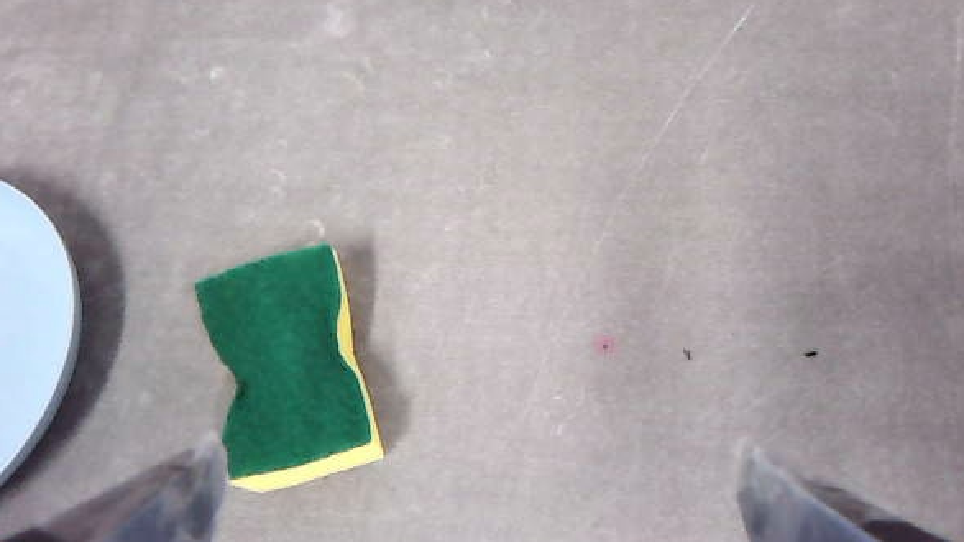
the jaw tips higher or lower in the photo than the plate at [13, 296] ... lower
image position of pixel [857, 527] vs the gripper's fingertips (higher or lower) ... lower
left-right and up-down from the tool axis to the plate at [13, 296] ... 0.247 m left; 0.059 m down
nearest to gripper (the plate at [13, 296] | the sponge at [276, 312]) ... the sponge
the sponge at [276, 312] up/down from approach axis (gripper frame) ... 0.048 m down
